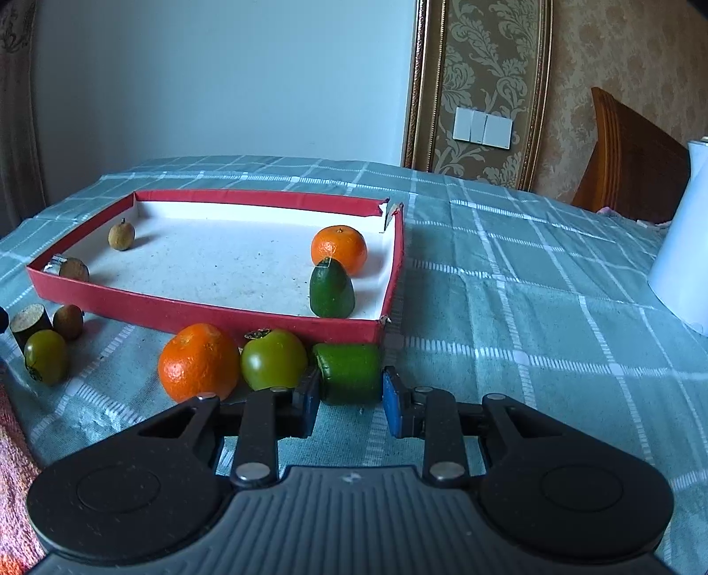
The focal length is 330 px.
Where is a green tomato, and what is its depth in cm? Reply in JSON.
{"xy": [274, 360], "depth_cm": 15.1}
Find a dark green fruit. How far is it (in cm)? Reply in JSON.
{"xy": [332, 298], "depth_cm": 20.9}
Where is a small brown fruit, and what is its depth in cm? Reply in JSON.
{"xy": [121, 236], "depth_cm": 27.1}
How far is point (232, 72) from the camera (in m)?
0.70
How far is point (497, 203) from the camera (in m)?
0.48
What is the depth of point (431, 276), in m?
0.28
